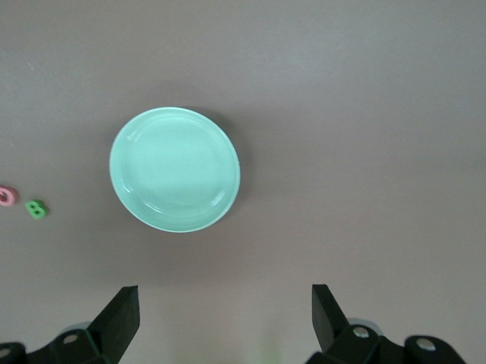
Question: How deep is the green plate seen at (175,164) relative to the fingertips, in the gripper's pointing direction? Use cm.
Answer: 31.3 centimetres

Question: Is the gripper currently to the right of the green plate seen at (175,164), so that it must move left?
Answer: yes

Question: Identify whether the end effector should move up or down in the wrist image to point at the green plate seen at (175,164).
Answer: up

